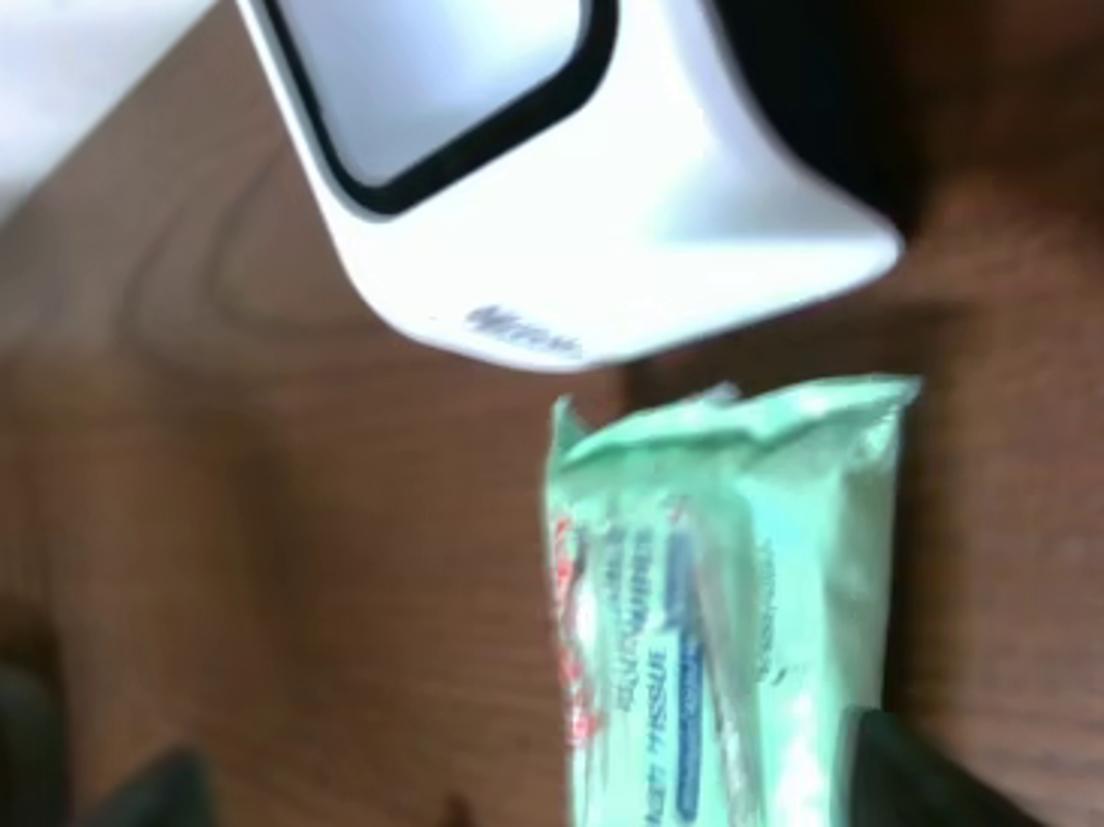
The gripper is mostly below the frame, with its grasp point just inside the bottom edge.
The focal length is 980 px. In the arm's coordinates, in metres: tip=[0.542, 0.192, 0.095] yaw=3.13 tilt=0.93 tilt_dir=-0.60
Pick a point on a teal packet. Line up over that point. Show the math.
Teal packet: pixel (722, 499)
Spot straight below the gripper: (962, 680)
Offset right in the image ~ -0.021 m
Offset up in the image ~ 0.030 m
Image right, in the arm's axes = (cos(yaw), sin(yaw)) = (cos(3.13), sin(3.13)) = (-1.000, 0.012)
Image up, in the arm's axes = (-sin(yaw), cos(yaw)) = (-0.012, -1.000)
Move = offset right * image right + offset up * image up = -0.021 * (-1.000, 0.012) + 0.030 * (-0.012, -1.000) = (0.021, -0.030) m
New position = tip + move = (0.542, 0.192) + (0.021, -0.030) = (0.563, 0.162) m
Length of the move = sqrt(0.021**2 + (-0.030)**2) = 0.037 m
Lined up before the move (within 0.02 m)? 0.037 >= 0.02, so no
